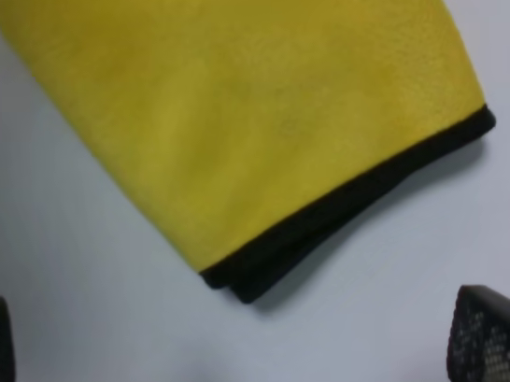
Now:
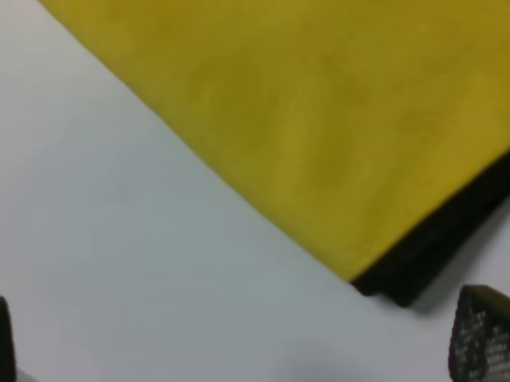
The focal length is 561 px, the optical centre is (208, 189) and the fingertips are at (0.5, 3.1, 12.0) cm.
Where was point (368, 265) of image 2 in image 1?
[221, 259]
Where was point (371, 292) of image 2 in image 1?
[219, 286]
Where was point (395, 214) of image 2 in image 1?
[253, 215]
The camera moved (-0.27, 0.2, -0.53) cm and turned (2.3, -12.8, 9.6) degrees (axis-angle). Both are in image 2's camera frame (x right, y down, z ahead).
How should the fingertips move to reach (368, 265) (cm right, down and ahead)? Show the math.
Same point in image 1: (221, 259)
Lens distortion: small
Corrected for the turn = (221, 259) rotated by (-2.3, 12.8, -9.6) degrees = (363, 271)
Disparity in y = 271 - 265 = 6 px, too small to triangulate
Depth ≈ 20.9 cm
Right of the camera = (x - centre x) · depth / focal length = (368 - 208) · 20.9 / 561 = 6.0 cm
Down from the camera = (y - centre y) · depth / focal length = (265 - 189) · 20.9 / 561 = 2.8 cm
From the fingertips = (right, down, depth) - fingertips = (6.0, 2.8, 20.9) - (0.5, 3.1, 12.0) = (5.5, -0.3, 8.9) cm
Between the fingers? no
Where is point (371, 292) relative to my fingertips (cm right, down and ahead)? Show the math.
Same point in image 1: (219, 286)
Lens distortion: small
Corrected for the turn = (219, 286) rotated by (-2.3, 12.8, -9.6) degrees = (366, 299)
Disparity in y = 299 - 292 = 7 px, too small to triangulate
Depth ≈ 21.4 cm
Right of the camera = (x - centre x) · depth / focal length = (371 - 208) · 21.4 / 561 = 6.2 cm
Down from the camera = (y - centre y) · depth / focal length = (292 - 189) · 21.4 / 561 = 3.9 cm
From the fingertips = (right, down, depth) - fingertips = (6.2, 3.9, 21.4) - (0.5, 3.1, 12.0) = (5.7, 0.8, 9.4) cm
Between the fingers? no
